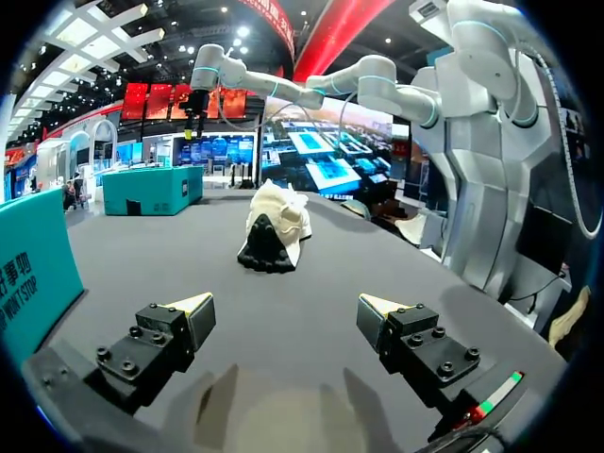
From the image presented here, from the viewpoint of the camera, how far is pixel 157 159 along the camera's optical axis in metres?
4.57

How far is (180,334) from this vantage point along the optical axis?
0.211 ft

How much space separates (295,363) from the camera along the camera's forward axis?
138 millimetres

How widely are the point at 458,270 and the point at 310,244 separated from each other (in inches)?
21.84

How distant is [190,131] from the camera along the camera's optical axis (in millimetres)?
578

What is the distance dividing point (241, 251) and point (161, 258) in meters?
0.14

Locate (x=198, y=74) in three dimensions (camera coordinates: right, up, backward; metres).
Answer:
(-0.346, 0.540, -0.491)

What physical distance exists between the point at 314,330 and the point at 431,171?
4.784ft

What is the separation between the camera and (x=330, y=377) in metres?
0.12

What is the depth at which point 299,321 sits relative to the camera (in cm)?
19.1

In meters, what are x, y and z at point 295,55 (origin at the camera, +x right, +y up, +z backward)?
(-0.012, 4.585, -3.901)

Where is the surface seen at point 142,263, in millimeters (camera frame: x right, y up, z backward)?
(-249, -61, -248)

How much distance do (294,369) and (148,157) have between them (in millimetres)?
6524

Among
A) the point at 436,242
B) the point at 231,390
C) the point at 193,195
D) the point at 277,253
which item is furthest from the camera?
the point at 436,242

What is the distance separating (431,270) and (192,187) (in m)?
0.77

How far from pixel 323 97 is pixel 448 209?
728 millimetres

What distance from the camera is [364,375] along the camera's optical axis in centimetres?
12.4

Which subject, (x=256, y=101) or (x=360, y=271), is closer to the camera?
(x=360, y=271)

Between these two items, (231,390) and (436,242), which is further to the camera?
(436,242)

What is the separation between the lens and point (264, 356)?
0.468ft

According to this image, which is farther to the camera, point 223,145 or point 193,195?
point 223,145

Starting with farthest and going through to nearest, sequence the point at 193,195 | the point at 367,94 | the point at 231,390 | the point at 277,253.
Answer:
the point at 193,195
the point at 367,94
the point at 277,253
the point at 231,390

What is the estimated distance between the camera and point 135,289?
0.19 meters
